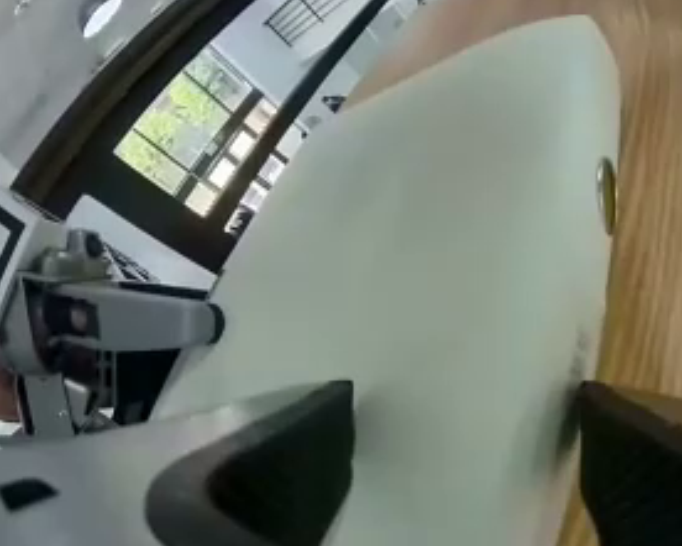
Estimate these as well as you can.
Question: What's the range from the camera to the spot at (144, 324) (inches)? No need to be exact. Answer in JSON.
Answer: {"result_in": 8}

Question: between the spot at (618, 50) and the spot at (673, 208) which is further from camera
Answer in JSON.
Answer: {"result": "spot at (618, 50)"}

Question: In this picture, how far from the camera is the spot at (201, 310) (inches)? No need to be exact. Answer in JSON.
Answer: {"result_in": 9}

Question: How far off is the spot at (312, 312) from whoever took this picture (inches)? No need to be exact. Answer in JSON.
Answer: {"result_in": 6}

